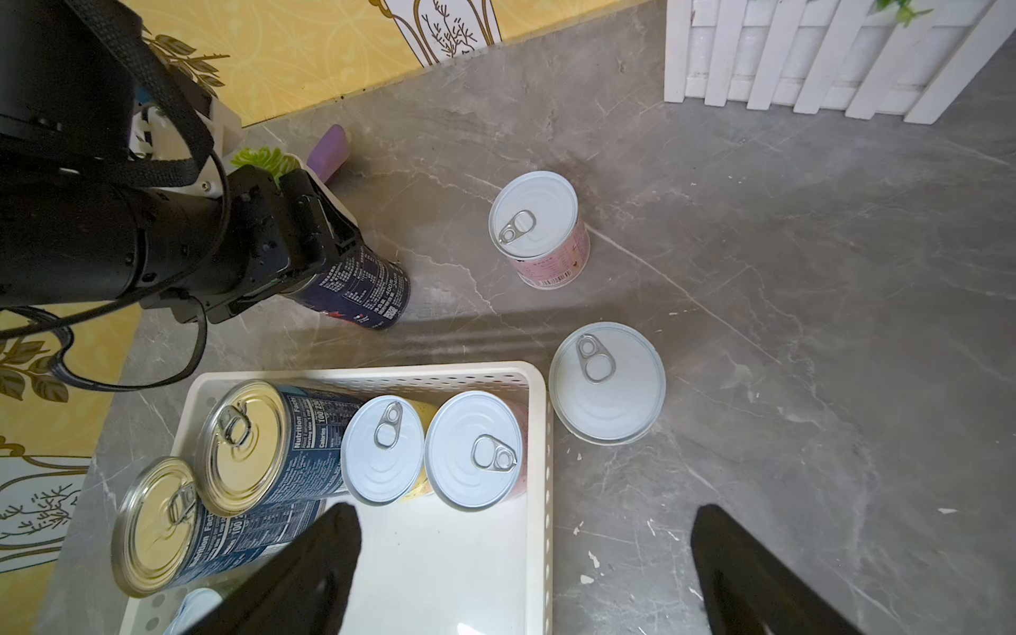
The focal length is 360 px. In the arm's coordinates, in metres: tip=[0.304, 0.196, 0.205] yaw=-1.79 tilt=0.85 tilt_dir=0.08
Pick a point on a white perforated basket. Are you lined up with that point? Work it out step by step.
White perforated basket: at (542, 495)
Where the gripper would land if lowered vertically: (604, 479)
Gap right in the image ≈ -0.027 m
Gap up in the image ≈ -0.004 m
Image right, in the arm's axes = (cos(yaw), sin(yaw)) = (cos(-1.79), sin(-1.79)) = (-0.217, -0.976)
Image up, in the arm's axes = (-sin(yaw), cos(yaw)) = (0.976, -0.217)
Move = gap right × image right + gap up × image up = -0.027 × (-0.217, -0.976) + (-0.004) × (0.976, -0.217) = (0.002, 0.027) m
New position = tip + move = (0.304, 0.196) + (0.002, 0.027) = (0.306, 0.223) m
Length of the move = √(0.002² + 0.027²) = 0.027 m
Lined up (within 0.02 m)? 0.027 ≥ 0.02, so no
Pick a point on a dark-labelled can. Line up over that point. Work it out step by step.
Dark-labelled can: at (364, 288)
Where the gripper would land if lowered vertically: (604, 479)
Gap right in the image ≈ -0.189 m
Gap up in the image ≈ 0.144 m
Image right, in the arm's axes = (cos(yaw), sin(yaw)) = (cos(-1.79), sin(-1.79)) = (-0.217, -0.976)
Image up, in the arm's axes = (-sin(yaw), cos(yaw)) = (0.976, -0.217)
Move = gap right × image right + gap up × image up = -0.189 × (-0.217, -0.976) + 0.144 × (0.976, -0.217) = (0.182, 0.153) m
New position = tip + move = (0.304, 0.196) + (0.182, 0.153) = (0.486, 0.349) m
Length of the move = √(0.182² + 0.153²) = 0.238 m
Lined up before the move (within 0.02 m)? 0.238 ≥ 0.02, so no
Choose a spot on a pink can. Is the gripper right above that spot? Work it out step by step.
Pink can: at (536, 228)
Where the gripper would land if lowered vertically: (604, 479)
Gap right in the image ≈ -0.033 m
Gap up in the image ≈ 0.177 m
Image right, in the arm's axes = (cos(yaw), sin(yaw)) = (cos(-1.79), sin(-1.79)) = (-0.217, -0.976)
Image up, in the arm's axes = (-sin(yaw), cos(yaw)) = (0.976, -0.217)
Move = gap right × image right + gap up × image up = -0.033 × (-0.217, -0.976) + 0.177 × (0.976, -0.217) = (0.180, -0.006) m
New position = tip + move = (0.304, 0.196) + (0.180, -0.006) = (0.484, 0.190) m
Length of the move = √(0.180² + (-0.006)²) = 0.180 m
Lined up (within 0.02 m)? 0.180 ≥ 0.02, so no
